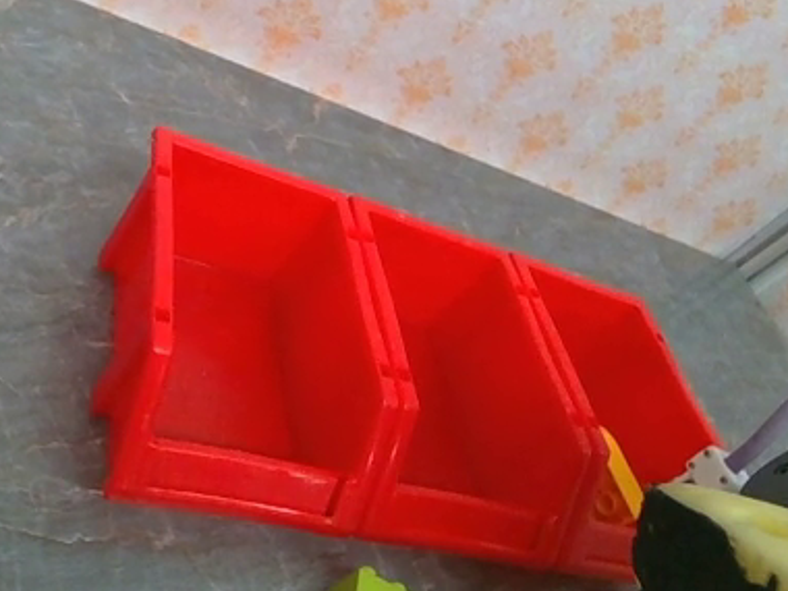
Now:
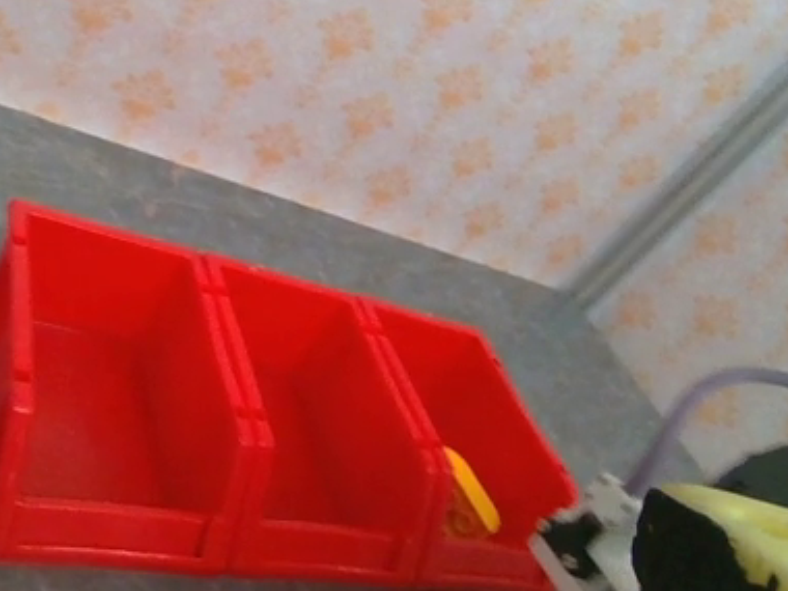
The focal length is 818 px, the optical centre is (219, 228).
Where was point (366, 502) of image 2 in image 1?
[505, 474]
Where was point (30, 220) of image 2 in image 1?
[174, 150]
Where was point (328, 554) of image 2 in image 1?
[465, 527]
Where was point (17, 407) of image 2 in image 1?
[156, 347]
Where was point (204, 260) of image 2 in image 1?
[351, 203]
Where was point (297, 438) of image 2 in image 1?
[433, 397]
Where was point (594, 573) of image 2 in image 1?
out of view
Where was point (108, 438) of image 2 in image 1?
[240, 381]
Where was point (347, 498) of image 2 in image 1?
[484, 467]
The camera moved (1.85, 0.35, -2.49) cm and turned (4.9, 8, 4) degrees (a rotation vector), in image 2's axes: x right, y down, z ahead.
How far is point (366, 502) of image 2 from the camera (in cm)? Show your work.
Same point in image 1: (505, 474)
Lens distortion: small
Without the rotation = (505, 474) rotated by (-4.9, -8, -4) degrees = (407, 524)
Disparity in x = 407 - 366 = 41 px
Pixels from centre = 407 - 219 = 188 px
Depth = (focal length · move right - pixels from centre · move ahead) / disparity = (818 · 1.85 - 188 · (-2.49)) / 41 = (1513.3 - (-468.12)) / 41 = 1981.42 / 41 = 48.3 cm
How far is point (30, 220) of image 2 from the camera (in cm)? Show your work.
Same point in image 1: (174, 150)
Lens distortion: small
Without the rotation = (174, 150) rotated by (-4.9, -8, -4) degrees = (55, 227)
Disparity in x = 55 - 30 = 25 px
Pixels from centre = 55 - 219 = -164 px
Depth = (focal length · move right - pixels from centre · move ahead) / disparity = (818 · 1.85 - (-164) · (-2.49)) / 25 = (1513.3 - 408.36) / 25 = 1104.94 / 25 = 44.2 cm
